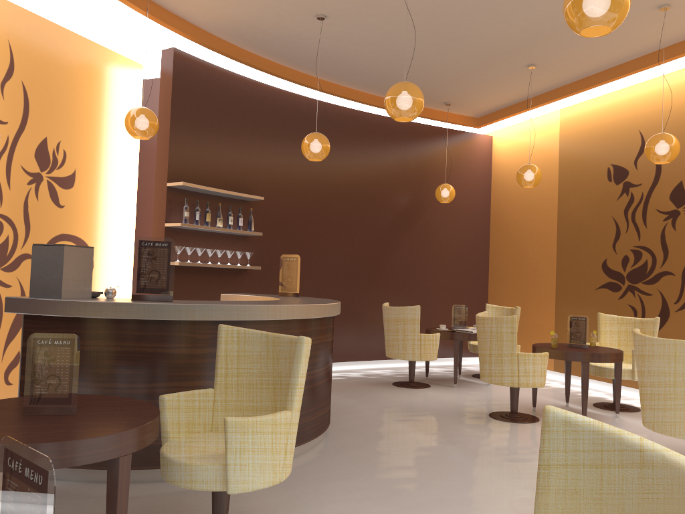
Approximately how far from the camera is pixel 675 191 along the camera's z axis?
22.5ft

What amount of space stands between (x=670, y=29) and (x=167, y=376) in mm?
5979

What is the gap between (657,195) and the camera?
708 centimetres

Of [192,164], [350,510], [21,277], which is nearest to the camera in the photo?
[350,510]

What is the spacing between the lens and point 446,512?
3.33 metres

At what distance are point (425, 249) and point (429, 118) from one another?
2057 millimetres

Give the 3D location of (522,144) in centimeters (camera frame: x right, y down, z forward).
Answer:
(283, -177, 930)

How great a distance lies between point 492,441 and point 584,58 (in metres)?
4.68

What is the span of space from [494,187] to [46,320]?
7.76 metres

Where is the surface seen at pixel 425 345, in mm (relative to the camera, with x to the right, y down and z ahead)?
(992, 1064, 7123)

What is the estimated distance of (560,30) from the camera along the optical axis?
6.26 metres

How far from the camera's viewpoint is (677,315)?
6.77 metres

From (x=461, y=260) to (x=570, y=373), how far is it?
3462 mm

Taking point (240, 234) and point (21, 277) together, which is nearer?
point (21, 277)

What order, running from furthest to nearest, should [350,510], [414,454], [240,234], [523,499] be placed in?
[240,234] → [414,454] → [523,499] → [350,510]

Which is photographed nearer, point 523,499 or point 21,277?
point 523,499

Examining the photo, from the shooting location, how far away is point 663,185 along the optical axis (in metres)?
7.02

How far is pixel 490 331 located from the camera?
564cm

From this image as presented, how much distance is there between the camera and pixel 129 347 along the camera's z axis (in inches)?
142

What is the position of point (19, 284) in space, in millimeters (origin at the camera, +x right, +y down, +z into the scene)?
(-3143, 264, 5777)

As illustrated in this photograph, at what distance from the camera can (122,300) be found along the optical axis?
12.5 feet

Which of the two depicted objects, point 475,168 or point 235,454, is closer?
point 235,454

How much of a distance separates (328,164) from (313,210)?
0.72 meters
